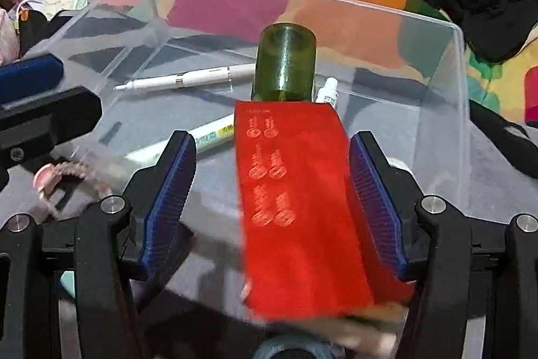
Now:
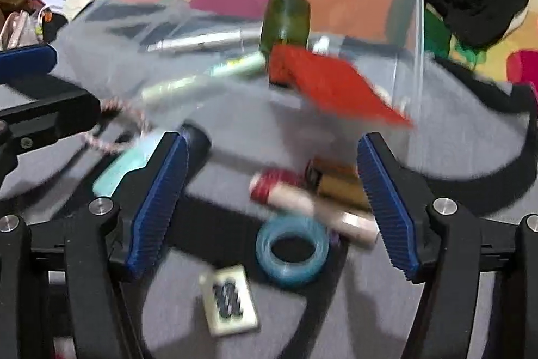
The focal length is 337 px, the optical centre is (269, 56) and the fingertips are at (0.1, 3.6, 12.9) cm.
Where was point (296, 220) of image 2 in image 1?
[295, 338]
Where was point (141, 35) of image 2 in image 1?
[112, 64]
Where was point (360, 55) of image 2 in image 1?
[376, 97]
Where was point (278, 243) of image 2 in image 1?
out of view
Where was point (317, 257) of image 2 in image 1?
out of view
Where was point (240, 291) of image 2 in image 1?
out of view
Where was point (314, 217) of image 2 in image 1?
[315, 332]
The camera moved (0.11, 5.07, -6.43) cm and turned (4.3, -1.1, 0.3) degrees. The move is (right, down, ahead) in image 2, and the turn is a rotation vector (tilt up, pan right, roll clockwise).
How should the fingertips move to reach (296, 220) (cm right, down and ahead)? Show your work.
In image 1: (295, 338)
Lens distortion: too large to triangulate
Depth: about 17.0 cm
Right of the camera: about 1.5 cm
Down from the camera: about 9.1 cm
From the fingertips = (right, down, depth) - fingertips = (1.5, 9.1, 17.0) - (0.1, 3.6, 12.9) = (1.4, 5.5, 4.1) cm
Is that point where the fingertips would close? no
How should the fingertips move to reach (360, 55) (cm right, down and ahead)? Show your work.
In image 1: (376, 97)
Lens distortion: small
Corrected for the turn = (376, 97) rotated by (-4.3, 1.1, -0.3) degrees = (385, 123)
Disparity in y = 123 - 55 = 68 px
Pixels from centre = 123 - 56 = 67 px
Depth = (focal length * move down - pixels from centre * move ahead) / disparity = (337 * 5.07 - 67 * (-6.43)) / 68 = (1708.59 - (-430.81)) / 68 = 2139.4 / 68 = 31.5 cm
Right of the camera: about 8.7 cm
Down from the camera: about -0.1 cm
From the fingertips = (right, down, depth) - fingertips = (8.7, -0.1, 31.5) - (0.1, 3.6, 12.9) = (8.6, -3.7, 18.6) cm
Is that point where the fingertips would close? no
